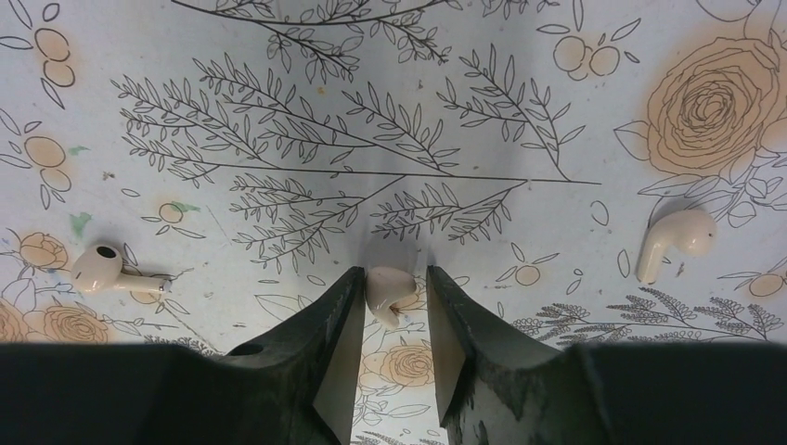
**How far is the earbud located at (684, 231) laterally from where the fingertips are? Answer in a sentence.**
The left-right offset of the earbud located at (684, 231) with respect to the end effector is 9.4 cm right.

